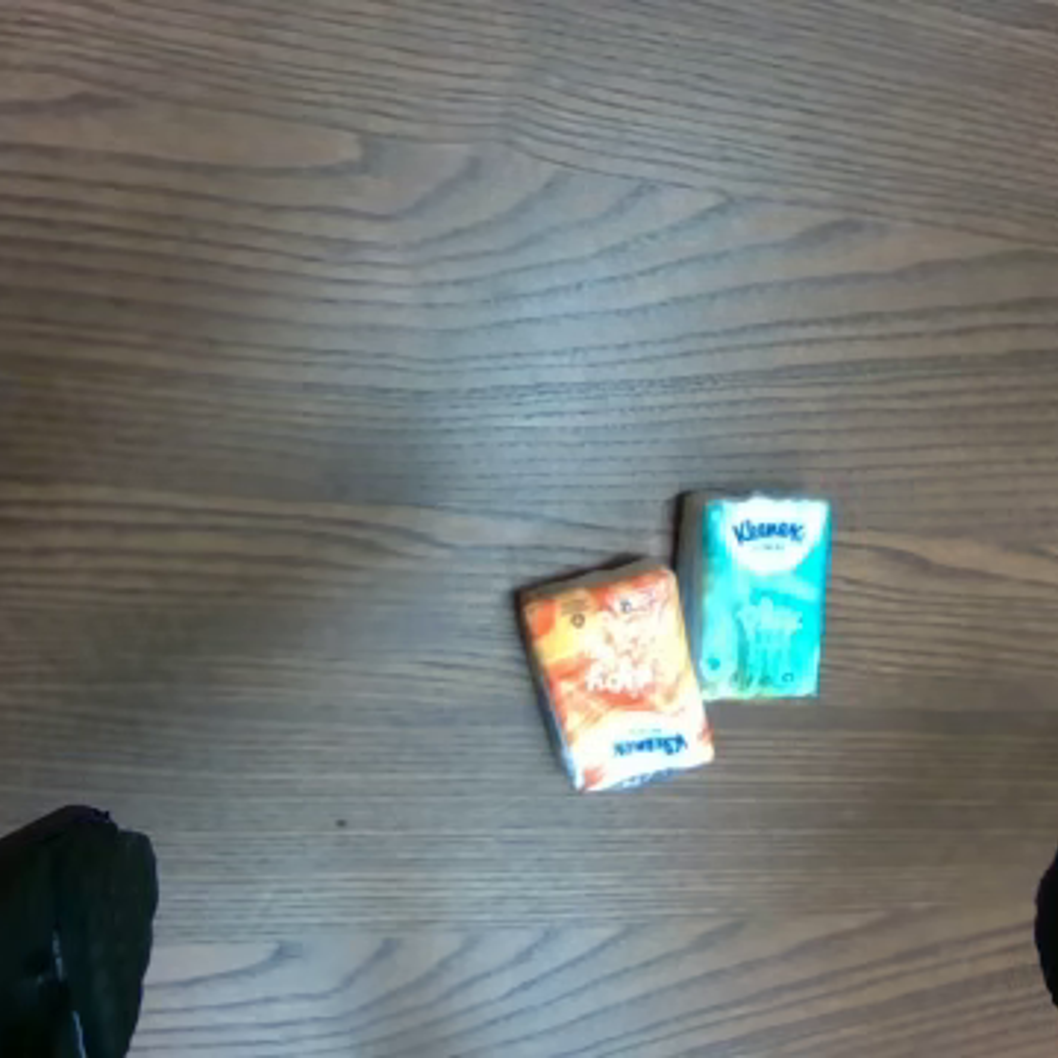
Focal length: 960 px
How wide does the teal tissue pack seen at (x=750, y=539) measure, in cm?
5.1 cm.

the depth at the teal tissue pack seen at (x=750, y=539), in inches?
13.2 in.

